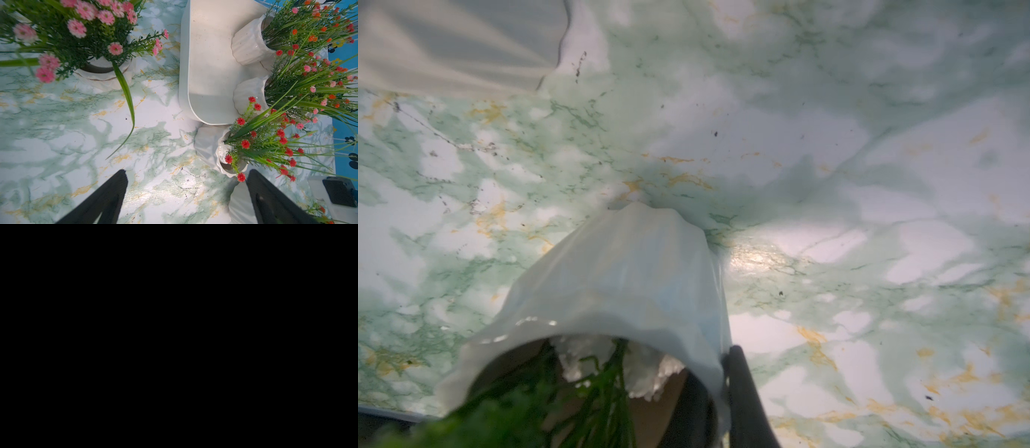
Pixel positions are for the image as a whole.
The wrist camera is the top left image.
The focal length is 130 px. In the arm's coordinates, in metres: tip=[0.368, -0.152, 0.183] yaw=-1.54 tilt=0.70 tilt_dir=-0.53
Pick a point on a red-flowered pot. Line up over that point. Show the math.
Red-flowered pot: at (210, 149)
Going straight down, the gripper lands at: (150, 141)
Offset right in the image ≈ 0.095 m
Offset up in the image ≈ -0.010 m
Image right, in the arm's axes = (cos(yaw), sin(yaw)) = (cos(-1.54), sin(-1.54)) = (0.031, -1.000)
Image up, in the arm's axes = (-sin(yaw), cos(yaw)) = (1.000, 0.031)
Move = offset right × image right + offset up × image up = 0.095 × (0.031, -1.000) + (-0.010) × (1.000, 0.031) = (-0.007, -0.095) m
Target = tip + move = (0.368, -0.152) + (-0.007, -0.095) = (0.361, -0.247) m
Length of the move = √((-0.007)² + (-0.095)²) = 0.095 m
Lined up to begin with (within 0.02 m)? 0.095 ≥ 0.02, so no
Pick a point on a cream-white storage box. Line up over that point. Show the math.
Cream-white storage box: at (209, 58)
Going straight down, the gripper lands at: (150, 141)
Offset right in the image ≈ 0.135 m
Offset up in the image ≈ 0.180 m
Image right, in the arm's axes = (cos(yaw), sin(yaw)) = (cos(-1.54), sin(-1.54)) = (0.031, -1.000)
Image up, in the arm's axes = (-sin(yaw), cos(yaw)) = (1.000, 0.031)
Move = offset right × image right + offset up × image up = 0.135 × (0.031, -1.000) + 0.180 × (1.000, 0.031) = (0.184, -0.129) m
Target = tip + move = (0.368, -0.152) + (0.184, -0.129) = (0.552, -0.281) m
Length of the move = √(0.184² + (-0.129)²) = 0.225 m
Lined up to begin with (within 0.02 m)? 0.225 ≥ 0.02, so no
